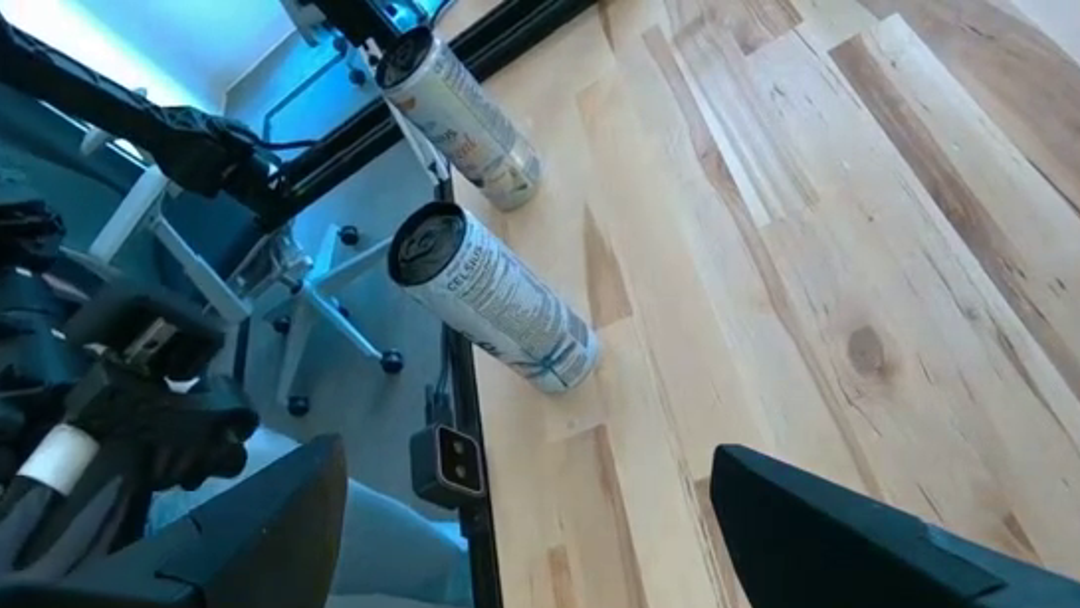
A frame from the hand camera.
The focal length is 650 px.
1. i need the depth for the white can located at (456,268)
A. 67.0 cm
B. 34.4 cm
B
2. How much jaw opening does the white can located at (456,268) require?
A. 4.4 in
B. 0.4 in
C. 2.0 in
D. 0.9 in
C
